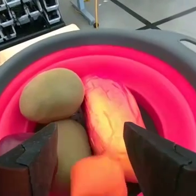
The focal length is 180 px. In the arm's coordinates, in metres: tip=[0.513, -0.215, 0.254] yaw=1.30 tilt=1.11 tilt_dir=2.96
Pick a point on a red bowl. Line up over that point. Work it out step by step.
Red bowl: pixel (181, 103)
Going straight down, the gripper lands at: (95, 154)
Error right in the picture ≈ 0.077 m
Error up in the picture ≈ 0.039 m
Picture right, in the arm's axes = (cos(yaw), sin(yaw)) = (cos(1.30), sin(1.30)) = (0.267, 0.964)
Picture up, in the arm's axes = (-sin(yaw), cos(yaw)) = (-0.964, 0.267)
Move = error right · picture right + error up · picture up = 0.077 · (0.267, 0.964) + 0.039 · (-0.964, 0.267) = (-0.017, 0.085) m
New position = tip + move = (0.513, -0.215) + (-0.017, 0.085) = (0.496, -0.130) m
Length of the move = √((-0.017)² + 0.085²) = 0.087 m
Lined up already (within 0.02 m)? 0.087 ≥ 0.02, so no
